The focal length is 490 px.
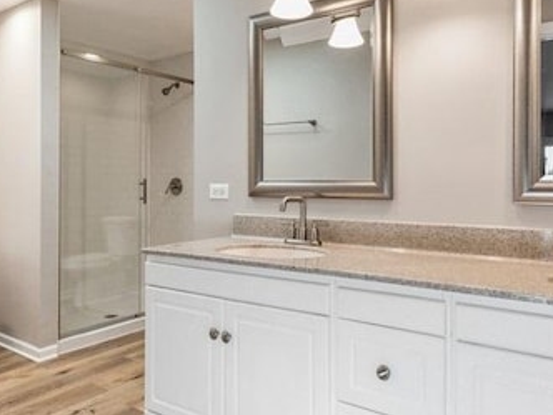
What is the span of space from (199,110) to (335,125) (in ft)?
2.58

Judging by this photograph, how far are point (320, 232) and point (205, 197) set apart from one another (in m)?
0.69

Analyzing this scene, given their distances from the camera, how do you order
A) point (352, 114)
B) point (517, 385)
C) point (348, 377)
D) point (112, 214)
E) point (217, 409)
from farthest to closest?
point (112, 214), point (352, 114), point (217, 409), point (348, 377), point (517, 385)

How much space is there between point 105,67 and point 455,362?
3.50m

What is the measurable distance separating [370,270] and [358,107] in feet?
2.83

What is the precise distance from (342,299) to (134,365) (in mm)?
2246

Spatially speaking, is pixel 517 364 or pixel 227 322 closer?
pixel 517 364

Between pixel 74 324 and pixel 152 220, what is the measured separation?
3.83ft

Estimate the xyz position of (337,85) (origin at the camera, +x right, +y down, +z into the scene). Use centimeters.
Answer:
(26, -54, 213)

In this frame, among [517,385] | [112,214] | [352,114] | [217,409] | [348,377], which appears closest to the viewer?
[517,385]

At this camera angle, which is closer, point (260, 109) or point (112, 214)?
point (260, 109)

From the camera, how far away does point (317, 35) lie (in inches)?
86.0

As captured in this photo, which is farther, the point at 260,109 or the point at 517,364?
the point at 260,109

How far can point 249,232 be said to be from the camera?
2384 millimetres

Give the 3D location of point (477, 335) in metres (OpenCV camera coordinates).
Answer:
(0.51, 0.32, 1.28)

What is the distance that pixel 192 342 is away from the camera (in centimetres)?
181

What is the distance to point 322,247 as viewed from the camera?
2090mm

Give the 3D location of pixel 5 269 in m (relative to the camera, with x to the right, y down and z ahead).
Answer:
(-1.98, 0.44, 3.49)

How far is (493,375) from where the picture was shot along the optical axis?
1264 mm

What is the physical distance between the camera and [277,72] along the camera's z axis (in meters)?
2.29

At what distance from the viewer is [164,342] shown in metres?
1.89

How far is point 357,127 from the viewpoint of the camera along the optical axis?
208 centimetres

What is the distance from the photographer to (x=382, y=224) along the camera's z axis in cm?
202
